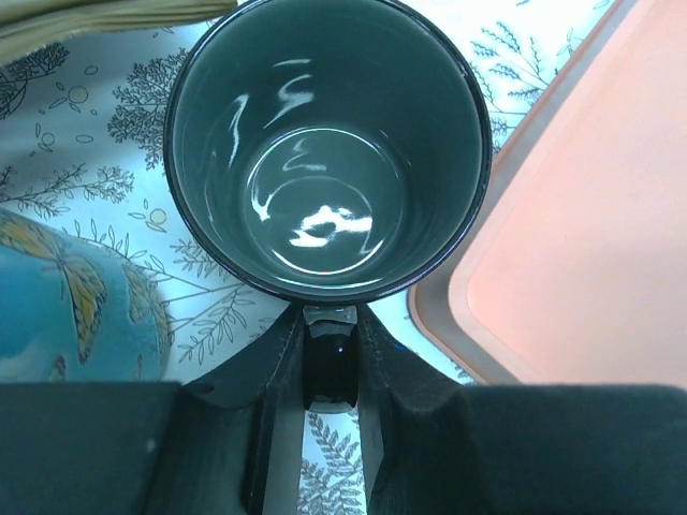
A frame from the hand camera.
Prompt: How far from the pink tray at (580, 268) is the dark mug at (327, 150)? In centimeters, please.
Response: The distance is about 12.8 cm.

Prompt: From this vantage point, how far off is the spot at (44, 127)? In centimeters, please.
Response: About 19.7 cm.

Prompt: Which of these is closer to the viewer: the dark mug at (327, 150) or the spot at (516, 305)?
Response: Should be the dark mug at (327, 150).

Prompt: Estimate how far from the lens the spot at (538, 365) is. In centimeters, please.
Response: The spot at (538, 365) sits about 18.4 cm away.

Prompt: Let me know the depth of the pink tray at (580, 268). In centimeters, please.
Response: Approximately 19.2 cm.

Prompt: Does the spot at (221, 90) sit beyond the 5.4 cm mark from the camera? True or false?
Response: true

